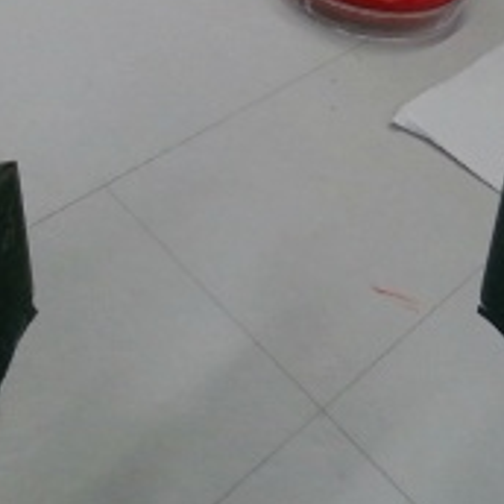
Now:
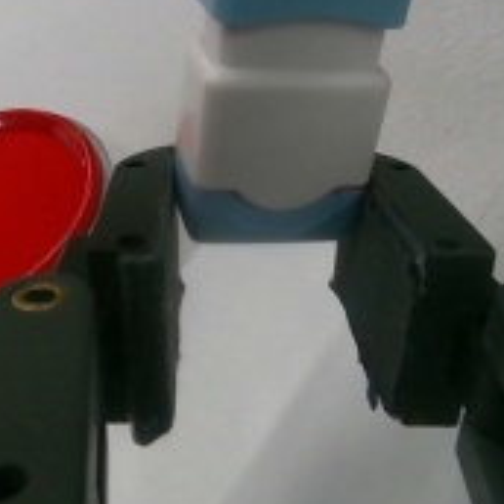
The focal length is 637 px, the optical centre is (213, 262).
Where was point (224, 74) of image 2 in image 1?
out of view
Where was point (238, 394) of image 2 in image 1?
out of view
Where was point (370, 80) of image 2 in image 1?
out of view
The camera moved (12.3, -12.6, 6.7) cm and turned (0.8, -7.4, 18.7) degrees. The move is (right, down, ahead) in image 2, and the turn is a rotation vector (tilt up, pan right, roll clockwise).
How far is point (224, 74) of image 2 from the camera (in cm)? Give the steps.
In image 1: out of view, so can't triangulate
Estimated depth ~ 8.8 cm
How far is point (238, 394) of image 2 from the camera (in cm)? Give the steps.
In image 1: out of view, so can't triangulate
Estimated depth ~ 14.6 cm
